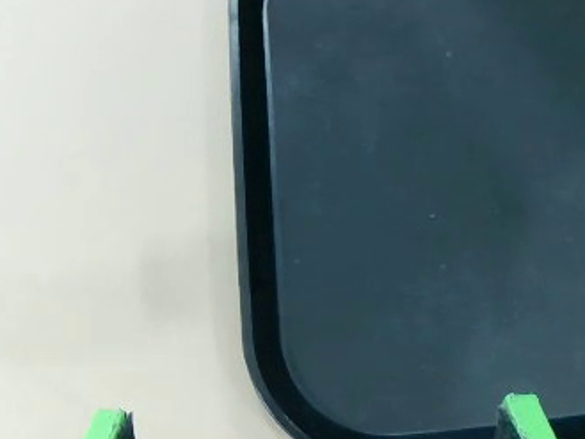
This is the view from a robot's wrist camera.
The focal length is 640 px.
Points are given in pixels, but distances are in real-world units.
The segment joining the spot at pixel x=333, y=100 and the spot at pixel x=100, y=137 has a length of 11 cm.
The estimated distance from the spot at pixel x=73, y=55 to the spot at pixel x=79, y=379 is 16 cm.
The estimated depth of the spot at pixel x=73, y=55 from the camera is 30 cm.
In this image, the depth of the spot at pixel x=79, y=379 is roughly 27 cm.
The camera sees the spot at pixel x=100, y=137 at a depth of 29 cm.
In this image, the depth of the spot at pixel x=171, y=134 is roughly 29 cm.
